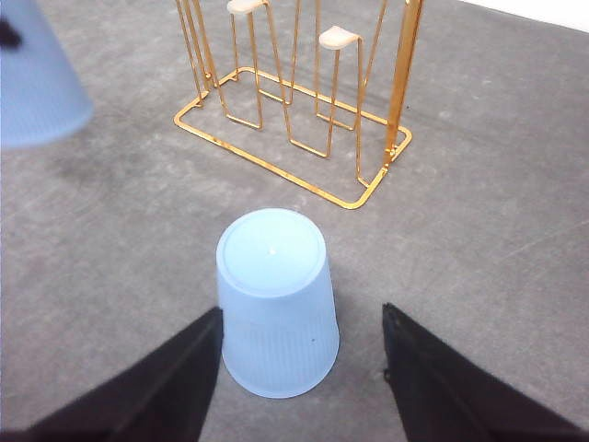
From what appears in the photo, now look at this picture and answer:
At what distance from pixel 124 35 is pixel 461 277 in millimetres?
528

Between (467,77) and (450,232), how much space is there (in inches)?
9.57

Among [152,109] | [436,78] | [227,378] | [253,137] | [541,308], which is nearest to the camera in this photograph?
[227,378]

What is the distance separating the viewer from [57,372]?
0.282 metres

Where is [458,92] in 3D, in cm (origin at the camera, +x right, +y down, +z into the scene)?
(18.0, -14.7, 48.2)

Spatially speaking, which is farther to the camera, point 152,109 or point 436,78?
point 436,78

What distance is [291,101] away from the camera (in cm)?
46.9

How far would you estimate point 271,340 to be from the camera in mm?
224

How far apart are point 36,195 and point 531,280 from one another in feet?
1.416

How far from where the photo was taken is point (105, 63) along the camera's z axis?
524 millimetres

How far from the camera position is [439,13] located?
1.981ft

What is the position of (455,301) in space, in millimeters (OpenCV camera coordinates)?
(115, 62, 315)

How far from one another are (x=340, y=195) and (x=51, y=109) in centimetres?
23.9

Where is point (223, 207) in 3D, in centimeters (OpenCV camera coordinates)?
(-7.1, -1.1, 37.4)

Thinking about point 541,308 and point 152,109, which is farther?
point 152,109

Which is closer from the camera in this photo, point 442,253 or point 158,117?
point 442,253

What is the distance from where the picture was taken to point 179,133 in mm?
438

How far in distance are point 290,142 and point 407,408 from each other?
0.353m

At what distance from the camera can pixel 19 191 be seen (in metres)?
0.387

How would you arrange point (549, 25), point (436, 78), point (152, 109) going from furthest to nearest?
1. point (549, 25)
2. point (436, 78)
3. point (152, 109)

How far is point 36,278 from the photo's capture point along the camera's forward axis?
12.92 inches

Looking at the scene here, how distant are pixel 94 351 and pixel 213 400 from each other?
0.093 meters

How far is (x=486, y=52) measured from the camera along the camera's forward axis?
1.766ft
